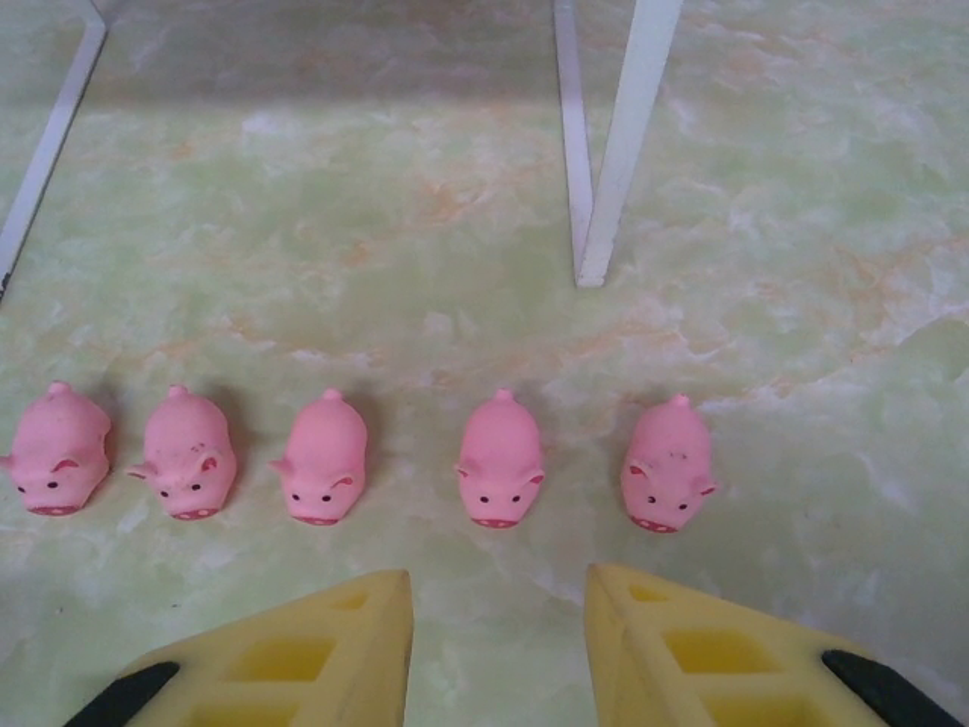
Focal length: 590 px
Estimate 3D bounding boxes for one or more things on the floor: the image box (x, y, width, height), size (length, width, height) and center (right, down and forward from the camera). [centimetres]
1. pink toy pig: [621, 394, 97, 139], [4.8, 3.2, 2.7], [6.7, 4.0, 22.4] cm
2. pink toy pig: [456, 389, 89, 140], [4.9, 3.0, 2.6], [0.6, 3.8, 22.6] cm
3. pink toy pig: [270, 389, 98, 137], [4.8, 3.0, 2.6], [-6.0, 3.8, 22.7] cm
4. pink toy pig: [127, 385, 109, 136], [4.4, 3.5, 2.7], [-11.2, 3.7, 22.8] cm

